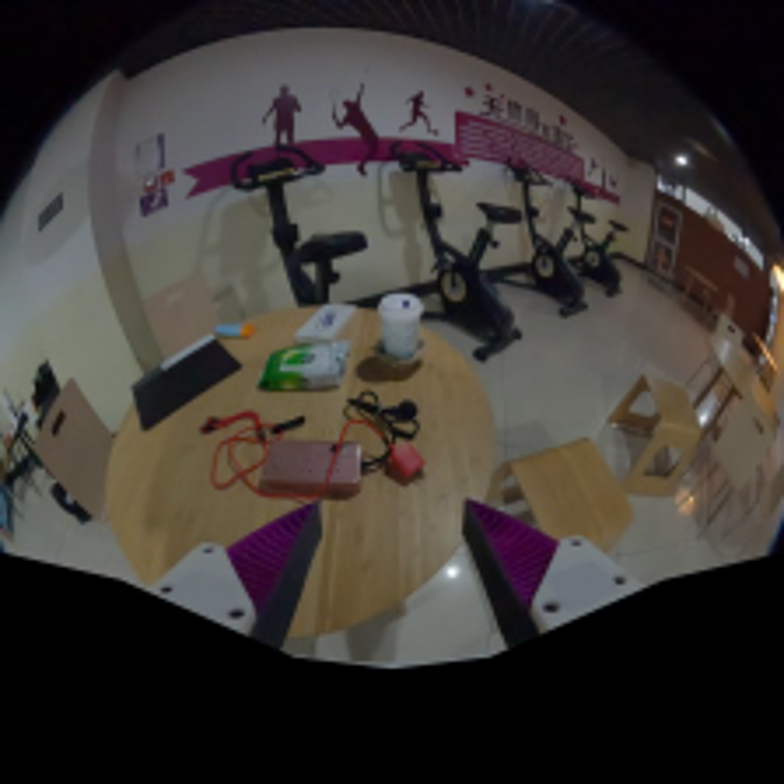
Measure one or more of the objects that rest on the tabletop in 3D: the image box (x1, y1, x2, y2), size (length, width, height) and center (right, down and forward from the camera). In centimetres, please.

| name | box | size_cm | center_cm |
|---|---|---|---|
| red cube charger | [385, 444, 424, 483] | [5.2, 3.8, 4.9] | [2.0, 11.3, 46.9] |
| pink power bank | [259, 441, 360, 500] | [16.0, 8.2, 3.2] | [-12.8, 12.6, 47.1] |

